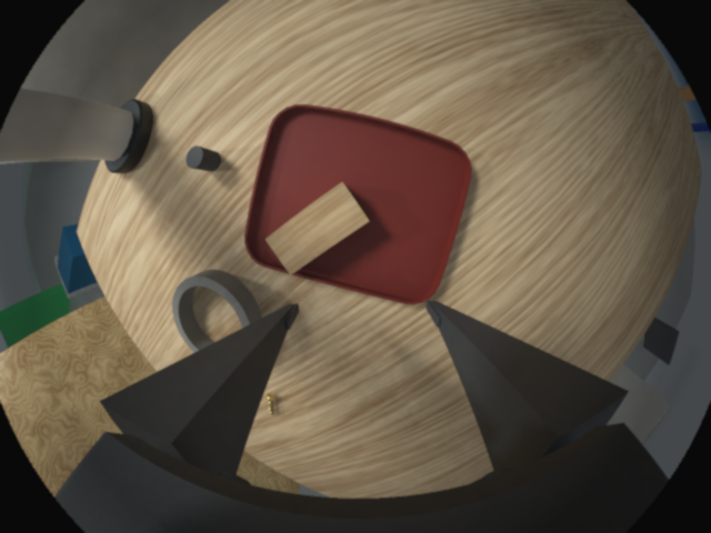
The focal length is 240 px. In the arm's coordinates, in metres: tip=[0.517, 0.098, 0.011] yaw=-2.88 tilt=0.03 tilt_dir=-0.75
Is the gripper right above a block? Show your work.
Block: at (317, 228)
Where the gripper would land: (363, 274)
Error right in the image ≈ -0.030 m
Error up in the image ≈ 0.039 m
Image right, in the arm's axes = (cos(yaw), sin(yaw)) = (cos(-2.88), sin(-2.88)) = (-0.966, -0.259)
Image up, in the arm's axes = (-sin(yaw), cos(yaw)) = (0.259, -0.966)
Move = error right * image right + error up * image up = -0.030 * (-0.966, -0.259) + 0.039 * (0.259, -0.966) = (0.039, -0.030) m
Target = tip + move = (0.517, 0.098) + (0.039, -0.030) = (0.556, 0.068) m
Distance to move = sqrt(0.039^2 + (-0.030)^2) = 0.049 m
Lined up (within 0.02 m)? 0.049 >= 0.02, so no
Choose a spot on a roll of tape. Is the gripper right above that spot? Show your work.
Roll of tape: at (226, 289)
Where the gripper would land: (363, 274)
Error right in the image ≈ -0.109 m
Error up in the image ≈ -0.005 m
Image right, in the arm's axes = (cos(yaw), sin(yaw)) = (cos(-2.88), sin(-2.88)) = (-0.966, -0.259)
Image up, in the arm's axes = (-sin(yaw), cos(yaw)) = (0.259, -0.966)
Move = error right * image right + error up * image up = -0.109 * (-0.966, -0.259) + (-0.005) * (0.259, -0.966) = (0.104, 0.033) m
Target = tip + move = (0.517, 0.098) + (0.104, 0.033) = (0.621, 0.131) m
Distance to move = sqrt(0.104^2 + 0.033^2) = 0.109 m
Lined up (within 0.02 m)? 0.109 >= 0.02, so no
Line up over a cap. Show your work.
Cap: at (203, 159)
Where the gripper would land: (363, 274)
Error right in the image ≈ -0.120 m
Error up in the image ≈ 0.100 m
Image right, in the arm's axes = (cos(yaw), sin(yaw)) = (cos(-2.88), sin(-2.88)) = (-0.966, -0.259)
Image up, in the arm's axes = (-sin(yaw), cos(yaw)) = (0.259, -0.966)
Move = error right * image right + error up * image up = -0.120 * (-0.966, -0.259) + 0.100 * (0.259, -0.966) = (0.142, -0.066) m
Target = tip + move = (0.517, 0.098) + (0.142, -0.066) = (0.659, 0.032) m
Distance to move = sqrt(0.142^2 + (-0.066)^2) = 0.157 m
Lined up to begin with (within 0.02 m)? 0.157 >= 0.02, so no
